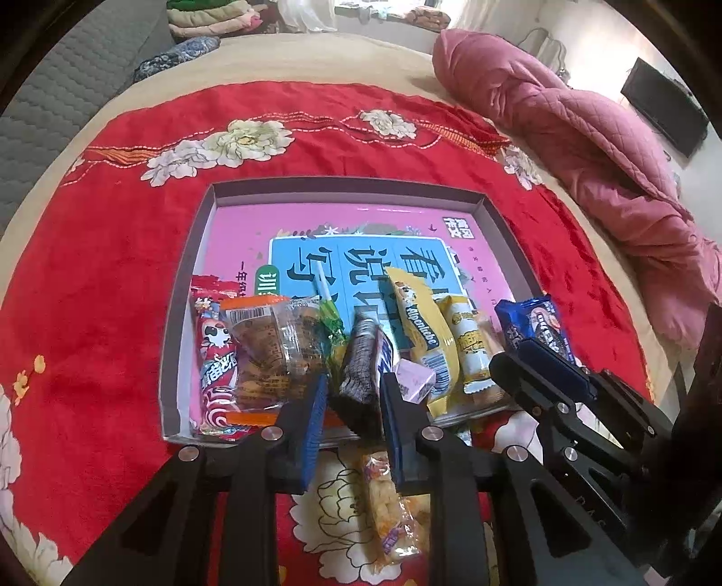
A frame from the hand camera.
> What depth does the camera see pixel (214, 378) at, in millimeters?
Around 144 mm.
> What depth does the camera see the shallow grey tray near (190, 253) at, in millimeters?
Around 186 mm.
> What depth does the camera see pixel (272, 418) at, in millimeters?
Around 145 mm.
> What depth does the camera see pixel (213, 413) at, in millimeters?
Around 135 mm.
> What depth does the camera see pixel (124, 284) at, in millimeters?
Around 179 mm.
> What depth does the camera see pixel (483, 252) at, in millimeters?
Around 270 mm.
